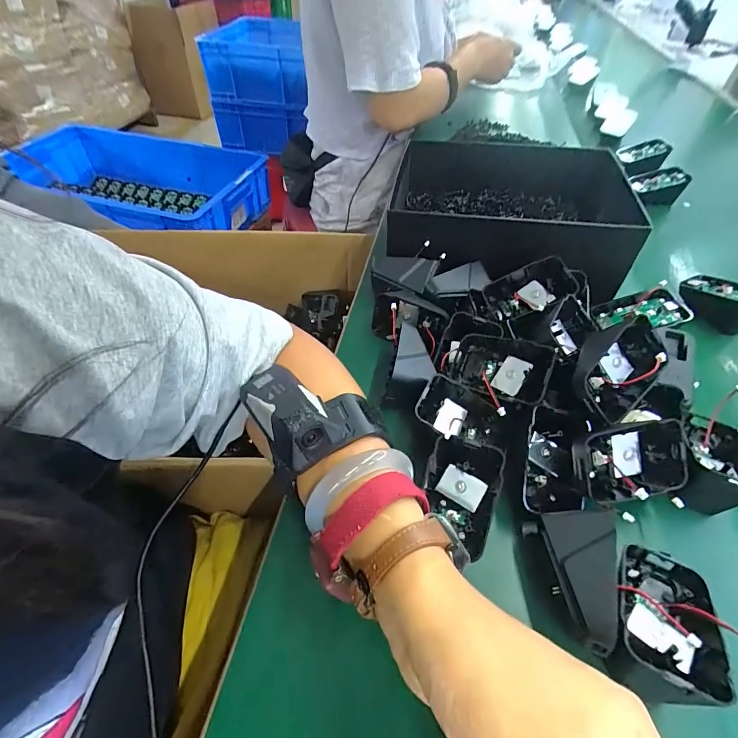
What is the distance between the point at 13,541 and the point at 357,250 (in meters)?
0.60

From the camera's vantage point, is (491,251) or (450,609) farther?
(491,251)

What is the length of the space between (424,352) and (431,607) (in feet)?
0.64

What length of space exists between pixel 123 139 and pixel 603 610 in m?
1.69

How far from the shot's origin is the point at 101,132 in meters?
1.32

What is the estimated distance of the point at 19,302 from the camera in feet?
0.42

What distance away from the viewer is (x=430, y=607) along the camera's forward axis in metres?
0.15

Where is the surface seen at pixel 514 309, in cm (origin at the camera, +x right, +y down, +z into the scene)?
(12.5, -5.1, 34.0)

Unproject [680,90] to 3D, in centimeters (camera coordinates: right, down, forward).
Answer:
(115.1, -102.9, 145.8)

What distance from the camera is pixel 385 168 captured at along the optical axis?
78.8cm

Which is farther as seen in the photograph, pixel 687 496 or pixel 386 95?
pixel 386 95

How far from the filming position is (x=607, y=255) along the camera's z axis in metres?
0.36

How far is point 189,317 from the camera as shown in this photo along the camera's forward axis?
0.21m

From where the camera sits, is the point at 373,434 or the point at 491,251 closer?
the point at 373,434

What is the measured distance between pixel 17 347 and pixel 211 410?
0.10 m

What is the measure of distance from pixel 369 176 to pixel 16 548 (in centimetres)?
79.6

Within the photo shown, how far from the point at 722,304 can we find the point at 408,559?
0.42m

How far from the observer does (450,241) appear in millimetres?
373

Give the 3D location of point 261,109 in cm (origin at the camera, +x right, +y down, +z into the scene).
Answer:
(-31.8, -77.2, 117.2)

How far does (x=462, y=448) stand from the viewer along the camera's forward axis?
0.834 ft

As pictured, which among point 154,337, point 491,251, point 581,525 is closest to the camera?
point 154,337

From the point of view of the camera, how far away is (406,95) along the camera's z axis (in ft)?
2.17

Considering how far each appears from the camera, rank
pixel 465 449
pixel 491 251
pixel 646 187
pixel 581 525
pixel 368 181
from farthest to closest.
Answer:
1. pixel 368 181
2. pixel 646 187
3. pixel 491 251
4. pixel 465 449
5. pixel 581 525
